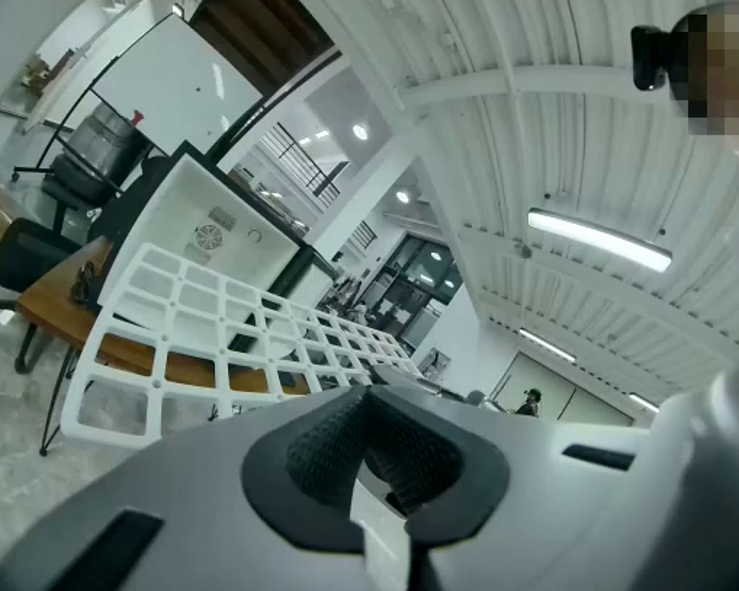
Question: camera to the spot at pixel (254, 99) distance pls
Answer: Roughly 123.0 centimeters.

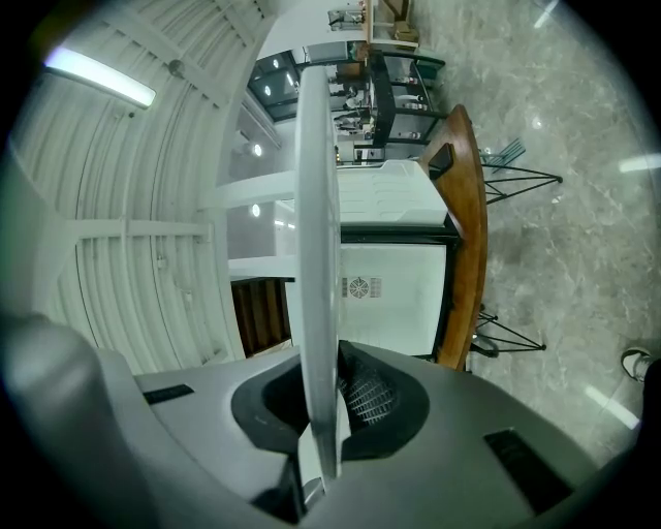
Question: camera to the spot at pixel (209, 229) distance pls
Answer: Roughly 145.1 centimeters.

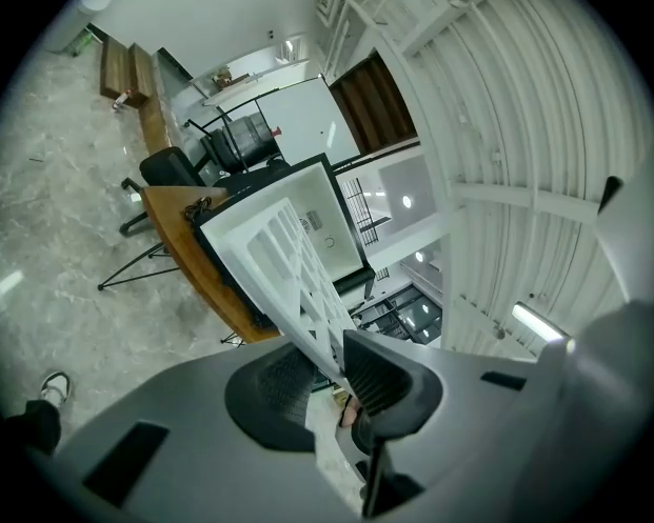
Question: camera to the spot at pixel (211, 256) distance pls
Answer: Roughly 45.1 centimeters.

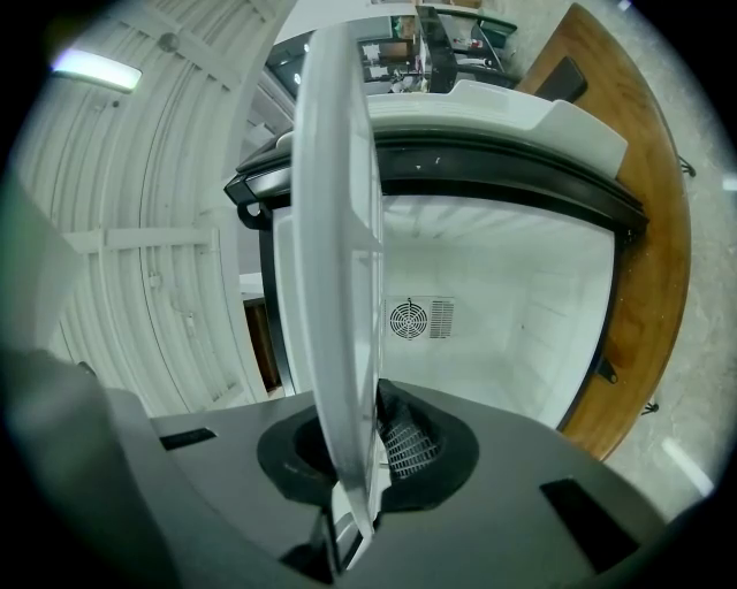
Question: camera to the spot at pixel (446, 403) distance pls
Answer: Roughly 7.3 centimeters.

